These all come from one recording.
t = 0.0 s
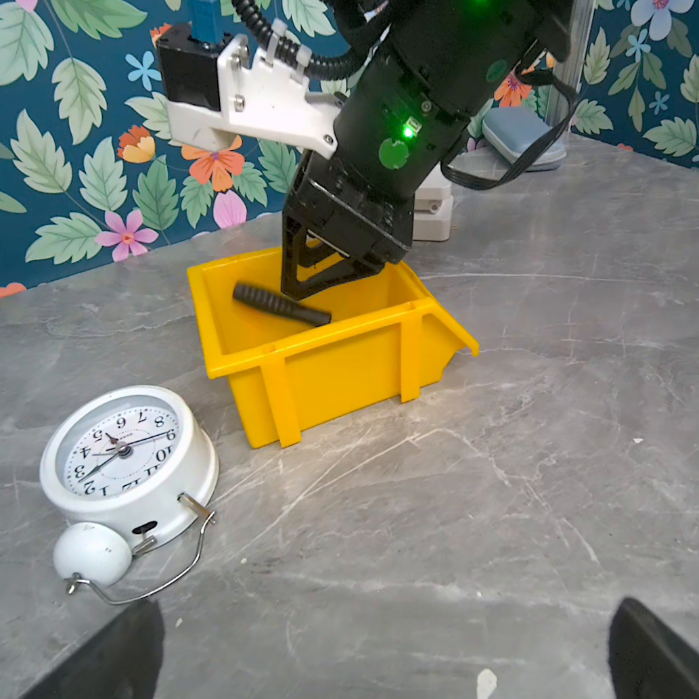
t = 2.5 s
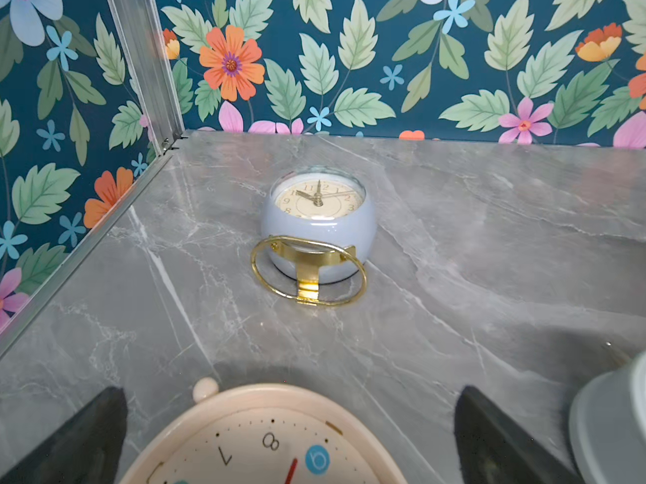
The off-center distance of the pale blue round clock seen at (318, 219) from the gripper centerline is 0.7 in right.
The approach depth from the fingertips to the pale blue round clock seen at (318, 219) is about 5.8 in.
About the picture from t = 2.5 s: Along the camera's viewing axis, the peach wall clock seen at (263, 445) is 5.9 in out.
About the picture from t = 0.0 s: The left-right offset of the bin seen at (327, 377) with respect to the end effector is 1.6 in left.
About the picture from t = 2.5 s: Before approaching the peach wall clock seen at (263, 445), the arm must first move 0.5 in left and 2.6 in down.
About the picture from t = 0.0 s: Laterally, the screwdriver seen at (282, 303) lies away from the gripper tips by 3.2 in left.
